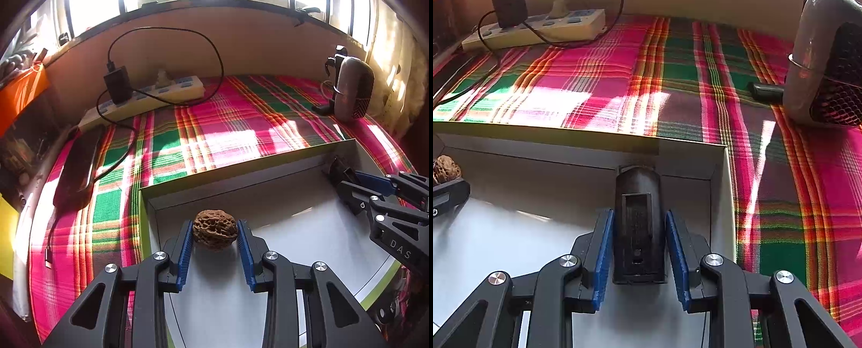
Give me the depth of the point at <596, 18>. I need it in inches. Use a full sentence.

In this image, the depth of the point at <596, 18> is roughly 10.7 in.

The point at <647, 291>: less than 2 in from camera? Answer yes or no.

No.

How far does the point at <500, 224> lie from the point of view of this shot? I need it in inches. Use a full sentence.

The point at <500, 224> sits 5.1 in from the camera.

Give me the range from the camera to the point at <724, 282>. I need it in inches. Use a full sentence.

The camera sees the point at <724, 282> at a depth of 2.7 in.

